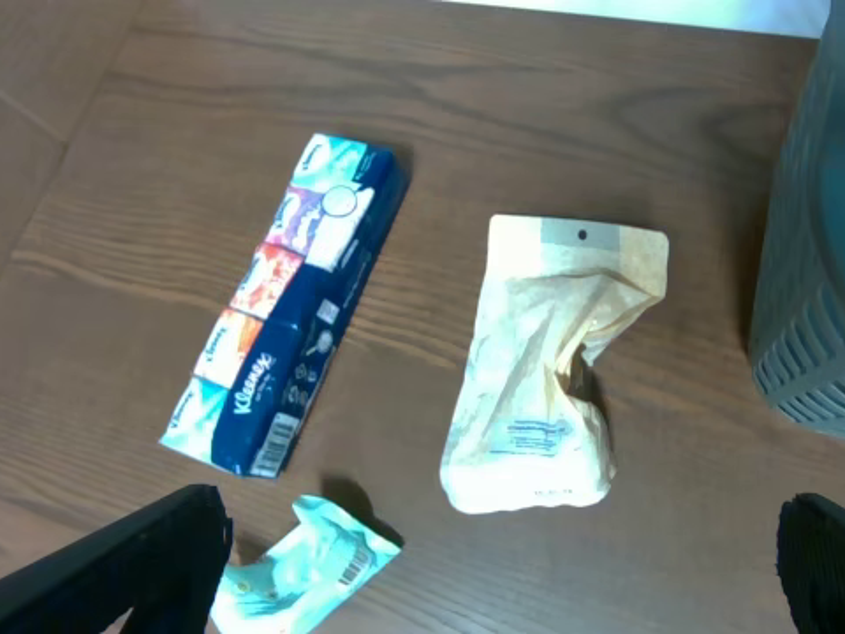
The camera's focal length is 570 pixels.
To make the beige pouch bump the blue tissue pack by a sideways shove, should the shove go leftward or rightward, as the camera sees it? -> leftward
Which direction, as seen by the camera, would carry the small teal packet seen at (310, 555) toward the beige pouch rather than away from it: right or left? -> right
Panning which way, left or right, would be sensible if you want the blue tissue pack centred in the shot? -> left
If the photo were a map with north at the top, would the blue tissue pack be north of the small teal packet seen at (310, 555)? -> yes
